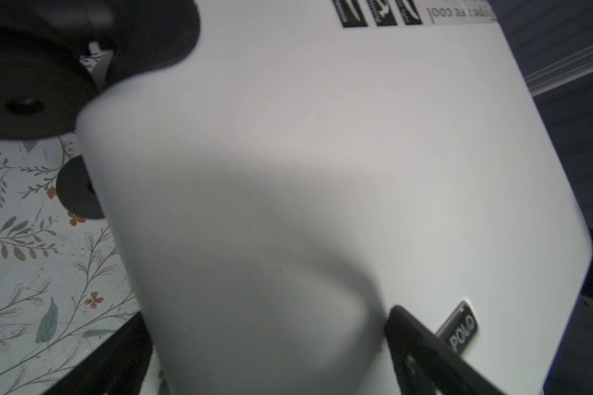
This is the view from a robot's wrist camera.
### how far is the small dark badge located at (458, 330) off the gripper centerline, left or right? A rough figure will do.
Right: 9 centimeters

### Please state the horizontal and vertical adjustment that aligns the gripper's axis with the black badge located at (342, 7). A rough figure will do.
Right: 4 centimeters, then up: 11 centimeters

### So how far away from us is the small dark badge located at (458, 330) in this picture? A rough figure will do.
11 centimeters

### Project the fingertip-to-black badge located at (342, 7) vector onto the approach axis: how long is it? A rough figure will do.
8 centimeters

